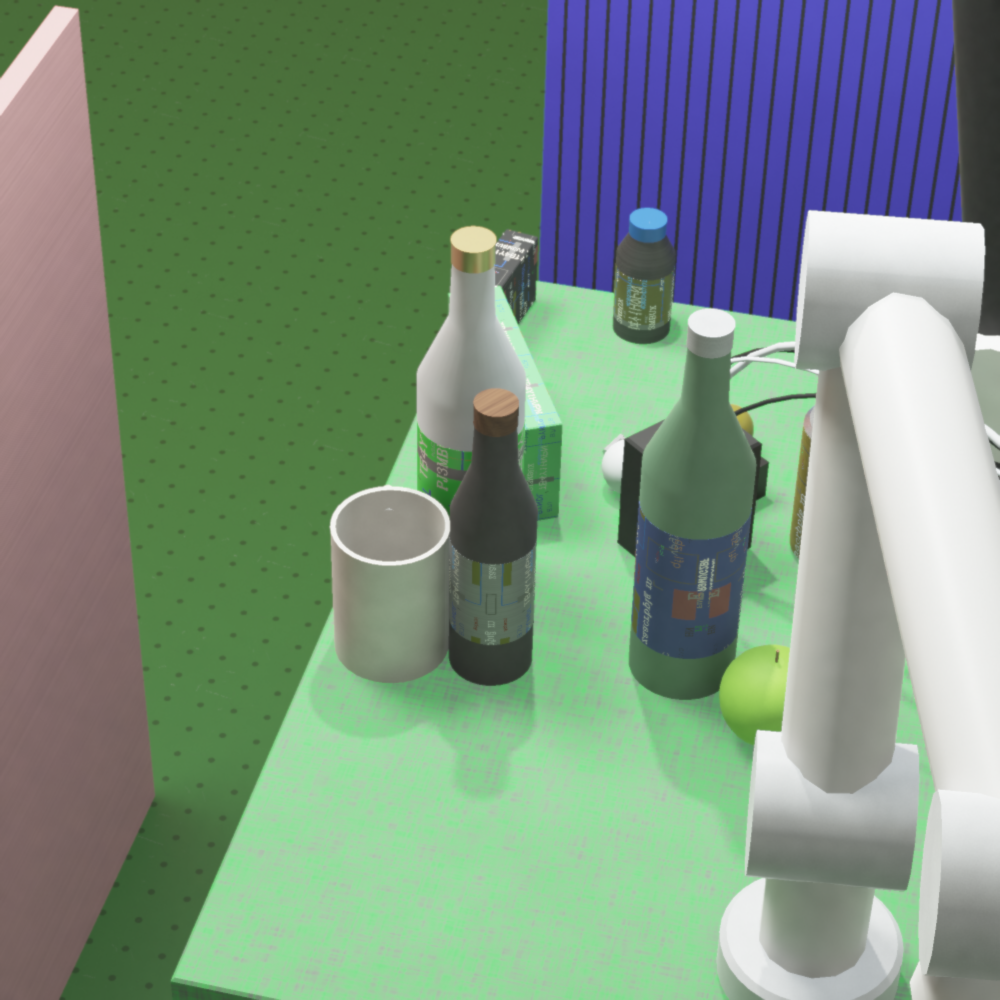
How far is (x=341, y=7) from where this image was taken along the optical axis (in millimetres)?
4044

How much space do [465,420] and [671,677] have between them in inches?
9.12

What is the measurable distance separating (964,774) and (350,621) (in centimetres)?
66.6

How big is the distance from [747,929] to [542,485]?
0.444 metres

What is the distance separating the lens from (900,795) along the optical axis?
4.936 feet

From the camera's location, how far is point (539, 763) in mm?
1777

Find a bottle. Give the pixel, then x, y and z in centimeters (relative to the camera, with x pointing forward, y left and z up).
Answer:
(644, 280), at (209.9, -11.7, 17.7)

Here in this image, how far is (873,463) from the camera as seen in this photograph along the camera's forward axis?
53.38 inches

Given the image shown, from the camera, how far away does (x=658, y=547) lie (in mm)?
1746

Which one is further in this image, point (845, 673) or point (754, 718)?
point (754, 718)

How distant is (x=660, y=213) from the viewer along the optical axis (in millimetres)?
2094

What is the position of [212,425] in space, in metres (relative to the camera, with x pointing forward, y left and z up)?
(3.252, 0.360, 0.093)

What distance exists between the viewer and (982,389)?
1.899m

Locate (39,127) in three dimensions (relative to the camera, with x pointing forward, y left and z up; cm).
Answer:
(211.6, 37.5, 30.3)

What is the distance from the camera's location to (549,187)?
2509 mm

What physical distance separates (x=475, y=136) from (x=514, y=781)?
2131mm

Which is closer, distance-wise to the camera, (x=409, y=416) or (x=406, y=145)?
(x=409, y=416)

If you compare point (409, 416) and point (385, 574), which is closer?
point (385, 574)
